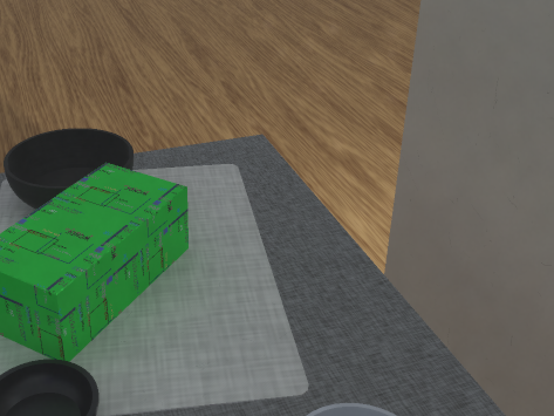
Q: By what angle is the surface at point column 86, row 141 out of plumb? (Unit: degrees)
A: 11
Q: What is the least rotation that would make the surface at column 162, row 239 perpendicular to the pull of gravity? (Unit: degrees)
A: 90
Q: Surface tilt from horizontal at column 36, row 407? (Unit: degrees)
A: 0
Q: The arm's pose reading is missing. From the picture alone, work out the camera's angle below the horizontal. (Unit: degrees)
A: 32
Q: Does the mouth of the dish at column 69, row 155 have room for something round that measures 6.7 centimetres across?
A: Yes
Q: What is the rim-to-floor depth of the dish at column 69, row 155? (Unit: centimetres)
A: 4.4
